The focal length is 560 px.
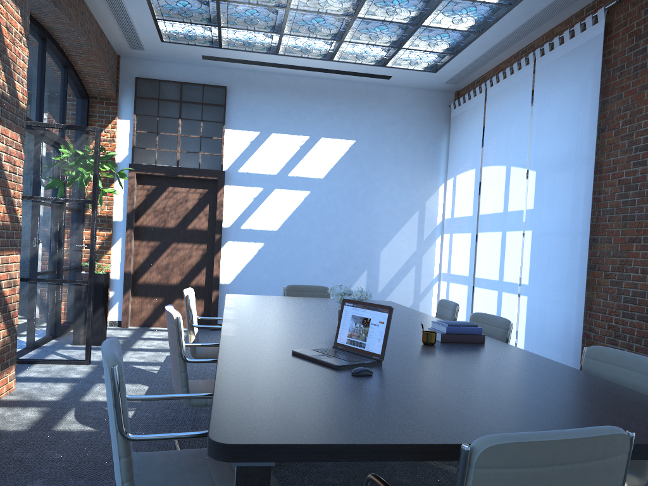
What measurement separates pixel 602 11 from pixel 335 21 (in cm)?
285

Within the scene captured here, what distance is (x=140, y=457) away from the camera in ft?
7.97

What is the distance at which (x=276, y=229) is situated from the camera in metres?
8.73

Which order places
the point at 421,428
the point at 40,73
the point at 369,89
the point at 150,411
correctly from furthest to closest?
the point at 369,89, the point at 40,73, the point at 150,411, the point at 421,428

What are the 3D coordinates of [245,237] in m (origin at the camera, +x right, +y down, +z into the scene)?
(-1.22, -0.43, 8.65)

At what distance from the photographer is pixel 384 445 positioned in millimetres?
1583

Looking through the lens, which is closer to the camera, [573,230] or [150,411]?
[150,411]

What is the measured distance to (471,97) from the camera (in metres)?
8.24

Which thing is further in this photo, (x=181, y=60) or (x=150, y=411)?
(x=181, y=60)

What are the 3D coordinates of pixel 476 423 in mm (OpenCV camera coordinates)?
(500, 516, 1836)

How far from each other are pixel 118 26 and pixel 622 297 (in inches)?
258

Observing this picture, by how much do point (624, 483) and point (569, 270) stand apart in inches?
175

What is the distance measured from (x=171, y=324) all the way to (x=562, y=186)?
4356 millimetres

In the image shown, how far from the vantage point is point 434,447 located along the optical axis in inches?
63.3

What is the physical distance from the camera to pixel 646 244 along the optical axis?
15.5ft

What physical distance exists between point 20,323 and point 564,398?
5364mm

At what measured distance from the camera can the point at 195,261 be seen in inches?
339

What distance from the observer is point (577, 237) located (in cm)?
555

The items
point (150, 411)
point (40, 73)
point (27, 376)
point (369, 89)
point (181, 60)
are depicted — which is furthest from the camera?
point (369, 89)

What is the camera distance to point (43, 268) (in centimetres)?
575

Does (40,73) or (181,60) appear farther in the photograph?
(181,60)

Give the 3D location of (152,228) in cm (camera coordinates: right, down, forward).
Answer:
(-259, -55, 849)

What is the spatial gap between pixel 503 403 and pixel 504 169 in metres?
5.56
